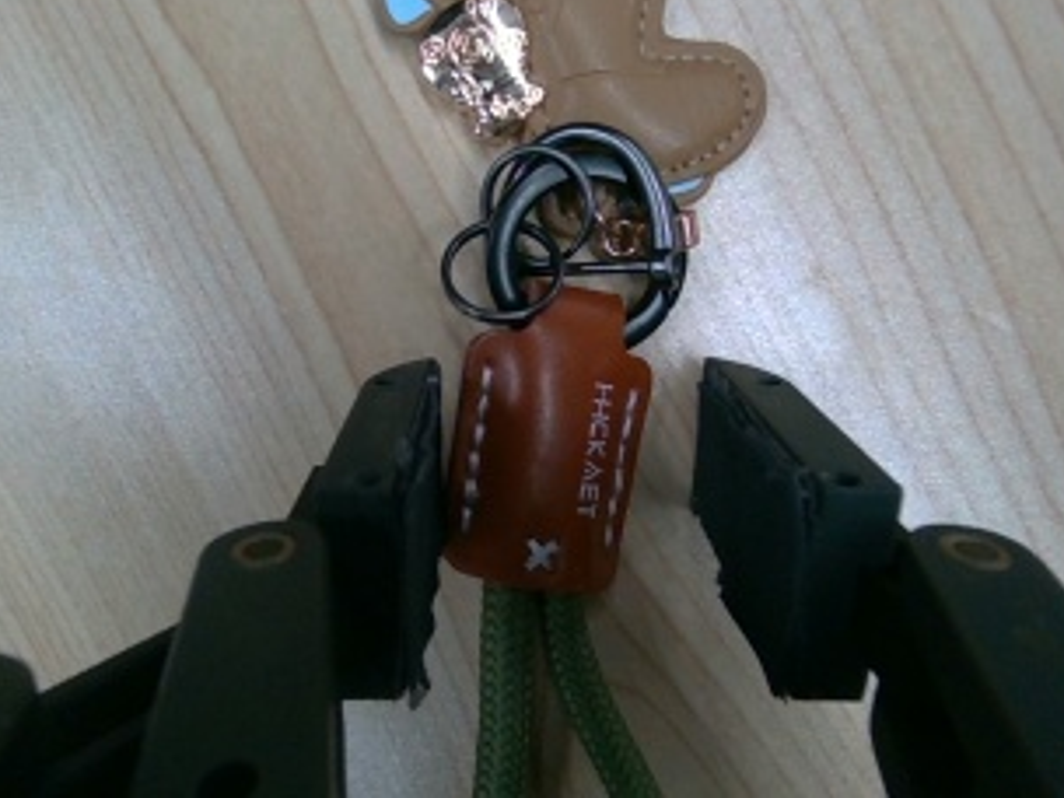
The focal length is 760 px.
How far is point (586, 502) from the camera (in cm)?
10.0
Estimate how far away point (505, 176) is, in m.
0.104
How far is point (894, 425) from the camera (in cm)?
10.8
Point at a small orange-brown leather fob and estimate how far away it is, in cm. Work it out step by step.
Position in the image: (554, 386)
Opposite edges: (527, 589), (569, 288)
Span in the image = sqrt((569 - 527)^2 + (589 - 288)^2) = 304 px
Physical span ≈ 4.0 cm
Distance = focal length * physical span / span in the image = 760 * 4.0 / 304 = 10.0 cm
